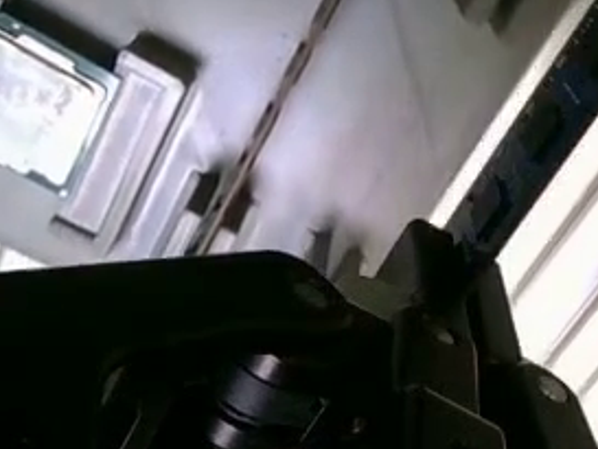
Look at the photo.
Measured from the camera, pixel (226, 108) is 237 millimeters away.
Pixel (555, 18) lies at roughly 223 millimeters from the camera.
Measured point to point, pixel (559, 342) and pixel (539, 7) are 104 millimeters apart.
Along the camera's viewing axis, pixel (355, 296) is 127 millimeters out.
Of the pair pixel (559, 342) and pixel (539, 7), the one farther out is pixel (559, 342).
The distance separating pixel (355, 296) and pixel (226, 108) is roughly 120 millimeters.
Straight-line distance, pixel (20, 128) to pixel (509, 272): 140 millimeters.
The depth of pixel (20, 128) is 233 millimeters.
